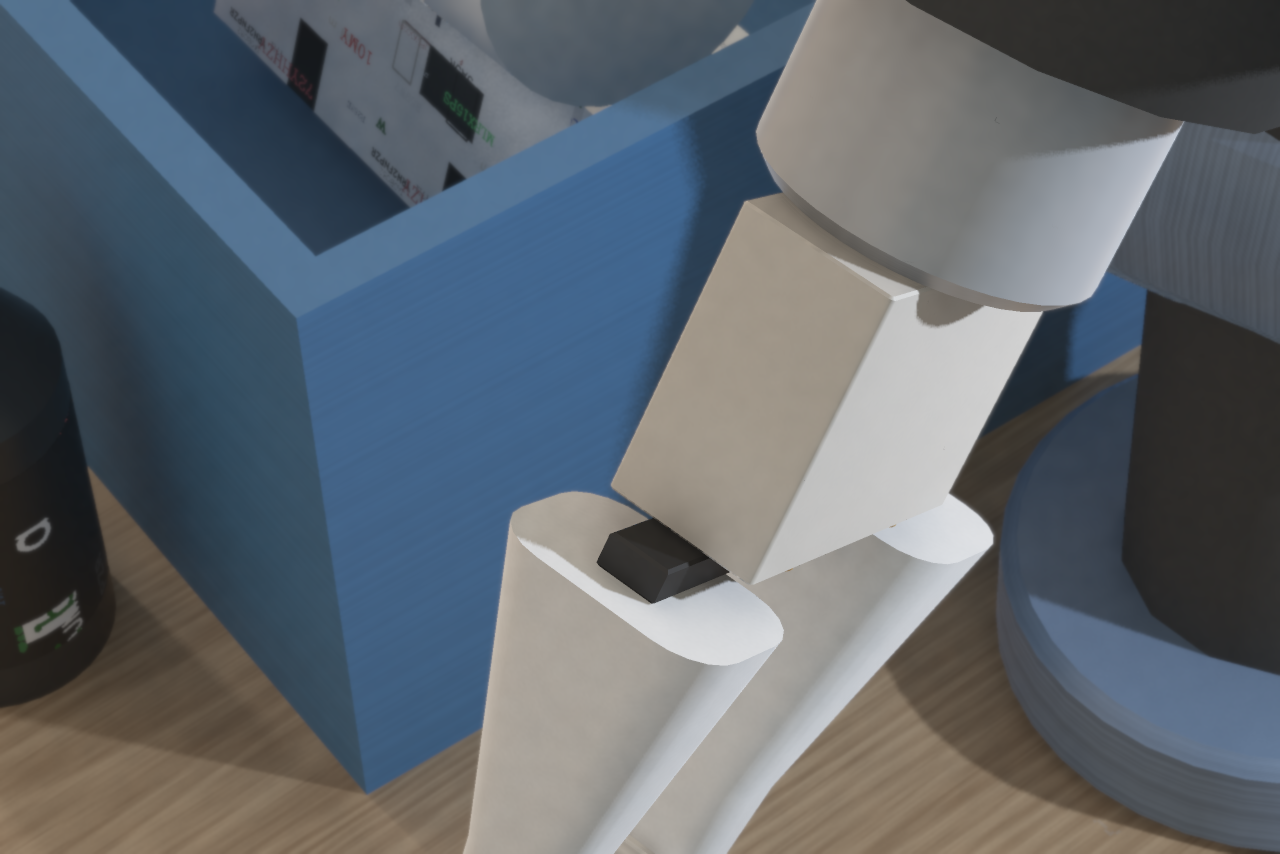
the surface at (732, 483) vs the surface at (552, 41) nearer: the surface at (732, 483)
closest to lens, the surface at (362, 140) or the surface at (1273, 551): the surface at (1273, 551)
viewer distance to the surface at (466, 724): 900 millimeters
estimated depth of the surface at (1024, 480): 911 millimeters
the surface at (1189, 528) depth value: 845 millimeters
